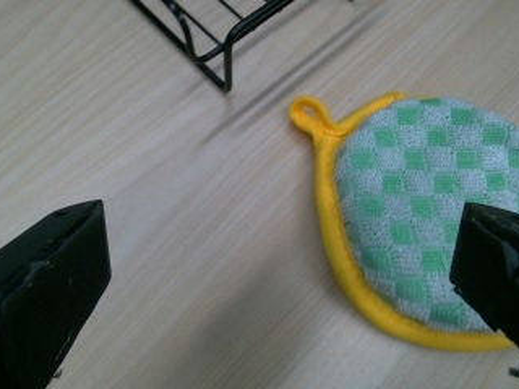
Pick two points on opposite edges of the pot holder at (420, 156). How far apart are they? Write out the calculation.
Real span ≈ 11.2 cm
Opposite edges: (433, 99), (447, 349)
Apparent span = √((447 − 433)² + (349 − 99)²) = 250 px
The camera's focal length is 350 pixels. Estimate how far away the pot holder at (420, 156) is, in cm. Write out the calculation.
Depth = focal length × real span ÷ apparent span = 350 × 11.2 ÷ 250 = 15.7 cm
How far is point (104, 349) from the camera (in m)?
0.150
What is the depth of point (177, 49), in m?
0.202
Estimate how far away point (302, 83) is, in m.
0.198
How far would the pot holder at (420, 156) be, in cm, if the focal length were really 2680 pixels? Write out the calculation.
Depth = focal length × real span ÷ apparent span = 2680 × 11.2 ÷ 250 = 120.1 cm
